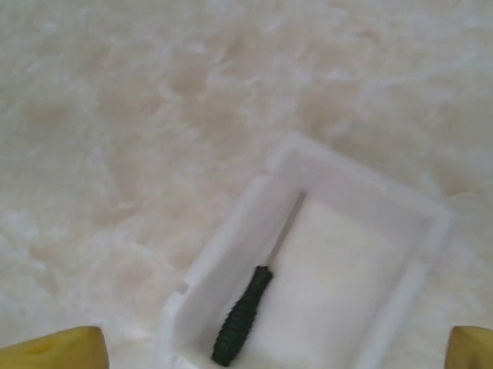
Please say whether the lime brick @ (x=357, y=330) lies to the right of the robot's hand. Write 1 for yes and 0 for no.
I can't find the lime brick in this picture.
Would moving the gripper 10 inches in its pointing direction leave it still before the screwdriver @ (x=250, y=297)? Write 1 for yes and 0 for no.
0
